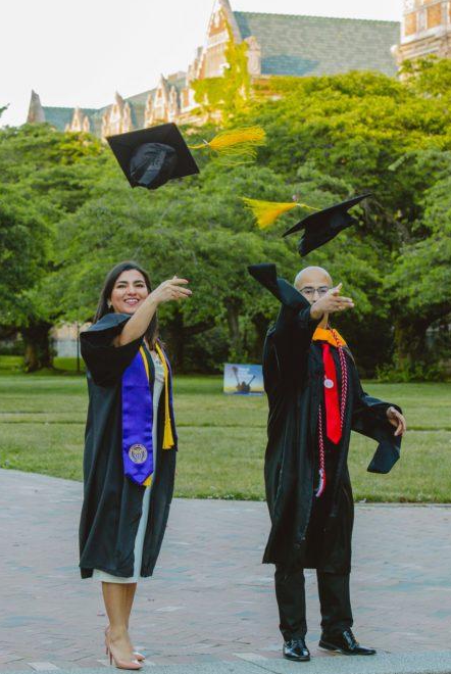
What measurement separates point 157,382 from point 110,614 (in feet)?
3.53

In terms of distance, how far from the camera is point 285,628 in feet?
30.3

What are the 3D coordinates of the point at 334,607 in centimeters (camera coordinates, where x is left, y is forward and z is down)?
(-52, 950, 130)

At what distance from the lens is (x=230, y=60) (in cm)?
1267

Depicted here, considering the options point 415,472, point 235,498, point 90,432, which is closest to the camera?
point 90,432

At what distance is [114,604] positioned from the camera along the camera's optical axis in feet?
29.1

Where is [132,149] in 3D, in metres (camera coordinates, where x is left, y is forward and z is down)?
(0.47, 9.90, -0.94)

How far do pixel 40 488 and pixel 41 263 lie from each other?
42043 millimetres

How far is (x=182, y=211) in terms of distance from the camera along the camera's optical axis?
5479 centimetres

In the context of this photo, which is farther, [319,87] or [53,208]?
[319,87]

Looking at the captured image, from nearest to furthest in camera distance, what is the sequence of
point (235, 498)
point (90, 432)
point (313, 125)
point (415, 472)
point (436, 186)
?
point (90, 432) < point (235, 498) < point (415, 472) < point (436, 186) < point (313, 125)

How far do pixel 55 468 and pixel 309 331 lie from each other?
1453cm

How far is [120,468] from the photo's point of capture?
8787 millimetres

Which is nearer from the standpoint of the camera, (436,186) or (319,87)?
(436,186)

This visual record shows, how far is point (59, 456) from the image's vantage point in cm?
2555

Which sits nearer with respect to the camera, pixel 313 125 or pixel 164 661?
pixel 164 661

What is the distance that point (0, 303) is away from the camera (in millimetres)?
51498

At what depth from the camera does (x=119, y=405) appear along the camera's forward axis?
8840 millimetres

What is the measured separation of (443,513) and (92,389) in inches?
375

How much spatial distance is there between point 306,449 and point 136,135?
6.06ft

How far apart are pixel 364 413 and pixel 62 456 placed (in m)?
15.9

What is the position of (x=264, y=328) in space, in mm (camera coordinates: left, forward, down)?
(-1457, 73373, -322)

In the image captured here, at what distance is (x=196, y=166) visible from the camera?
9972 millimetres
